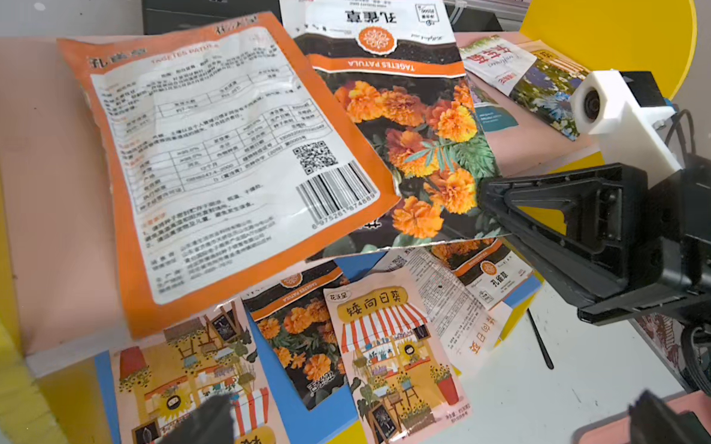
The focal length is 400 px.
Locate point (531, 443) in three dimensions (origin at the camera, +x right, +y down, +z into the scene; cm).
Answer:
(24.6, 28.8, 55.5)

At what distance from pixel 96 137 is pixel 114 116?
1.1 centimetres

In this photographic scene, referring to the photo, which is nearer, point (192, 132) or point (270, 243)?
point (270, 243)

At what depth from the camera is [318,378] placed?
425 millimetres

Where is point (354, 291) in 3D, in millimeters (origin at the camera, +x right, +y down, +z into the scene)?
(3, 74, 487)

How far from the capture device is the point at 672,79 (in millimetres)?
342

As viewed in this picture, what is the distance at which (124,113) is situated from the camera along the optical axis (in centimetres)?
20.9

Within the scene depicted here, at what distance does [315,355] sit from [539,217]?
0.28 metres

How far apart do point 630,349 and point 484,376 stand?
0.31 meters

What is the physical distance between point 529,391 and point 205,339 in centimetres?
46.2

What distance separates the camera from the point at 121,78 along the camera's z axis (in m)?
0.22

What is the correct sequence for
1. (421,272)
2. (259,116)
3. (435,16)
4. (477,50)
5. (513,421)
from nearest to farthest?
1. (259,116)
2. (435,16)
3. (477,50)
4. (421,272)
5. (513,421)

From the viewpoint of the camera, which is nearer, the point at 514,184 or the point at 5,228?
the point at 5,228

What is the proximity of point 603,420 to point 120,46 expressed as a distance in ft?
2.35

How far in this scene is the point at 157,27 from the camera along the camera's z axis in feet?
1.35

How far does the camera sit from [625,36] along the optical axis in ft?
1.21

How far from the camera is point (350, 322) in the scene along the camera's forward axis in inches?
18.28

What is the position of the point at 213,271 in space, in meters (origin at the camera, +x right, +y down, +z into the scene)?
(-0.052, 0.017, 0.171)

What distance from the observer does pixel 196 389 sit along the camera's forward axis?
0.41 meters

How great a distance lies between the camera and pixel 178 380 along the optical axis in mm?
408

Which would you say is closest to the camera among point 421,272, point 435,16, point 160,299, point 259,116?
point 160,299

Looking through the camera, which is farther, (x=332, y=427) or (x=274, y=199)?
(x=332, y=427)

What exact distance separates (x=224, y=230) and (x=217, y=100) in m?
0.07
